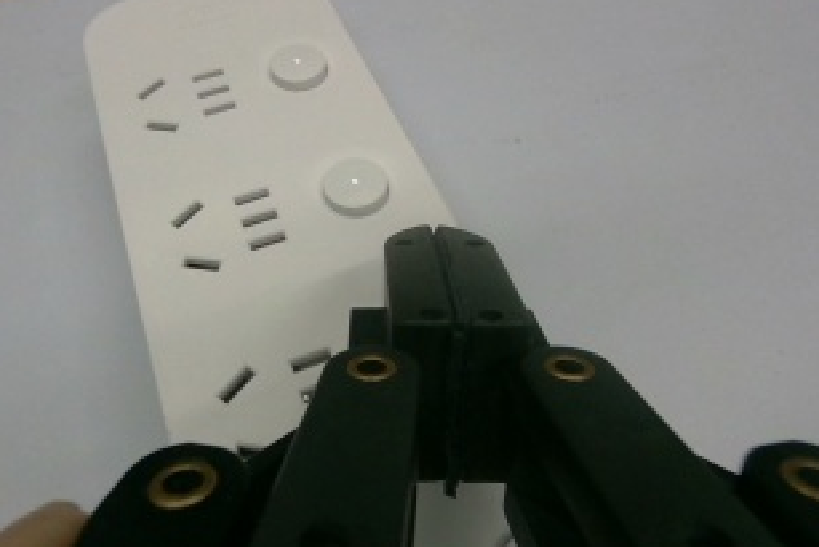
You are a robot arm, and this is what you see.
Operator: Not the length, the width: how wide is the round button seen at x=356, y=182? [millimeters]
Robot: 15 millimeters.
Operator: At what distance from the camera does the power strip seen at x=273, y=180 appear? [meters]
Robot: 0.14 meters.
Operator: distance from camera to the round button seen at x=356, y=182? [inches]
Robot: 5 inches.
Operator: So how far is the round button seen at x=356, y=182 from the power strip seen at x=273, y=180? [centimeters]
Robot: 2 centimeters.
